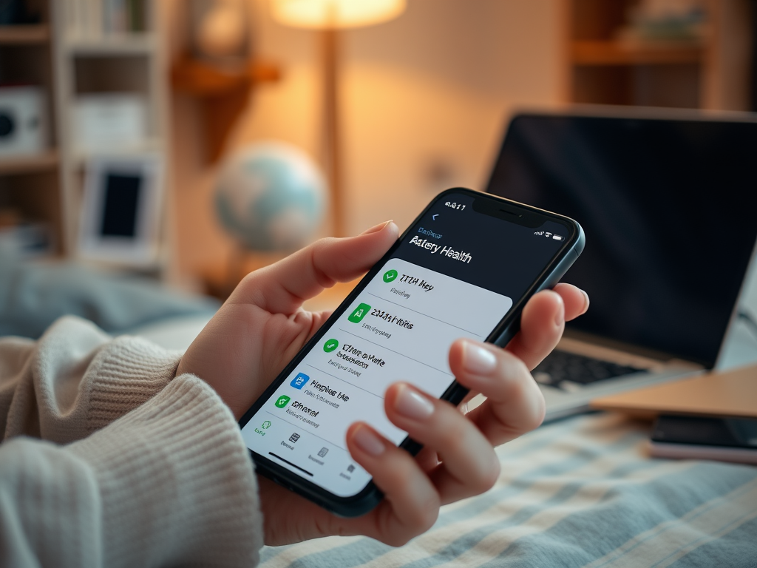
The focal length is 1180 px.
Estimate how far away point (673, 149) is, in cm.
59.2
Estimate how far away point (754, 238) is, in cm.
55.2
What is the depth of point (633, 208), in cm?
60.1
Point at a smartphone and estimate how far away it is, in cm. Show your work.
Position in the image: (403, 336)
Opposite edges: (266, 475), (533, 209)
Apparent span = √((533 - 266)² + (475 - 209)²) = 377 px
True span ≈ 13.5 cm
Distance from the camera = focal length · true span / apparent span = 1180 · 13.5 / 377 = 42.3 cm
